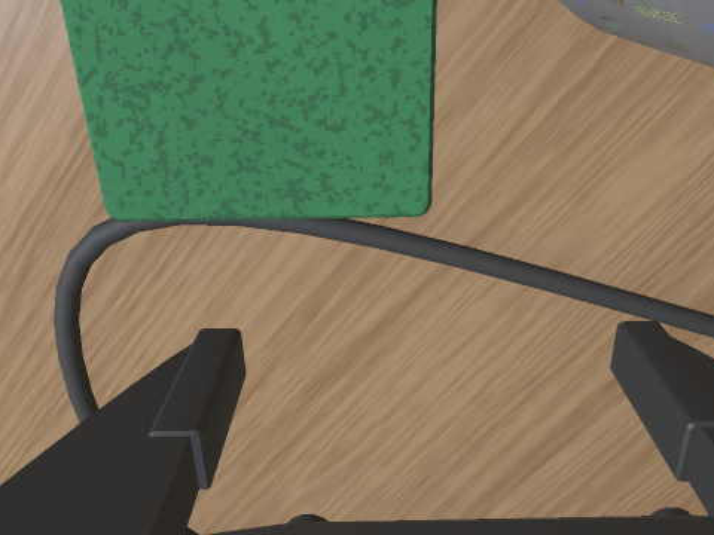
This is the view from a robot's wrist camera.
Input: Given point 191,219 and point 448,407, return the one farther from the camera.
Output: Point 448,407.
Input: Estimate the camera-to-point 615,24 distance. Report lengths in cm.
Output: Approx. 11.8 cm.
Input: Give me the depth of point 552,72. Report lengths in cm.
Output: Approx. 15.4 cm.
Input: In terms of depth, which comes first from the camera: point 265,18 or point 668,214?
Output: Point 265,18.
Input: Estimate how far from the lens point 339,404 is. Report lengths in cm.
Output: Approx. 19.9 cm.
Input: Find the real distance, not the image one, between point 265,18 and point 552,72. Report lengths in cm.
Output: Approx. 7.4 cm.
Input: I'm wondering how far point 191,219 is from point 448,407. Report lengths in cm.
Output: Approx. 10.5 cm.
